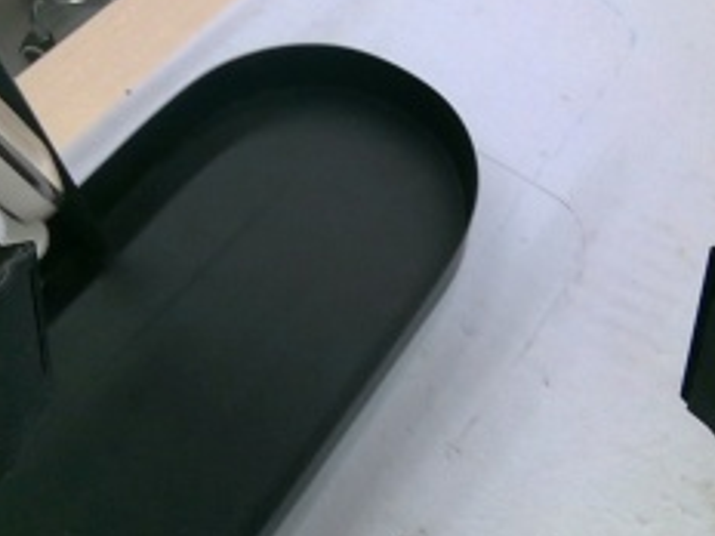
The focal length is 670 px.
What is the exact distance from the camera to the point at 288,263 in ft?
0.978

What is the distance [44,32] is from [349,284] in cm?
116.6

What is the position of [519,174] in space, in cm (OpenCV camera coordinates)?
(7.5, -4.5, 32.1)

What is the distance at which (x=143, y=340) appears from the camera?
282 mm

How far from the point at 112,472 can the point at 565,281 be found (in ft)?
0.662

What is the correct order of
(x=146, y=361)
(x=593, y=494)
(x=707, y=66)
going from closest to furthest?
(x=593, y=494), (x=146, y=361), (x=707, y=66)

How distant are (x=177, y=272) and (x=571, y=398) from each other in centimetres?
17.3

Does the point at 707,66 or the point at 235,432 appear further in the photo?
the point at 707,66

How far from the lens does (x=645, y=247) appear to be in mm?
303

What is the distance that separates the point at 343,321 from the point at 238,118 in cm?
12.4

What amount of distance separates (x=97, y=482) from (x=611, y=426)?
0.653 feet

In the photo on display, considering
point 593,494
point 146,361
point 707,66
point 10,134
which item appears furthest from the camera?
point 707,66

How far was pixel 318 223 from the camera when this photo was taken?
307mm

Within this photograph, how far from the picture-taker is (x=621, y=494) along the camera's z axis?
25.6 cm

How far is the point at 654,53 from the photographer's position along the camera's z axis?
355 mm

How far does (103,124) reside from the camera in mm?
345

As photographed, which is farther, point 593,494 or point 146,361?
point 146,361

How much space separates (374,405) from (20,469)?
143 millimetres

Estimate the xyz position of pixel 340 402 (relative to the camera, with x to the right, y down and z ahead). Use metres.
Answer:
(-0.007, 0.053, 0.269)

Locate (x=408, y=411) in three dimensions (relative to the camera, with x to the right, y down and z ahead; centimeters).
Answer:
(1.9, 5.6, 27.0)

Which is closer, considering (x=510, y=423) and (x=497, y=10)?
(x=510, y=423)

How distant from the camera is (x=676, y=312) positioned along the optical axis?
0.289 metres

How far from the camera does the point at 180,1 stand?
398mm
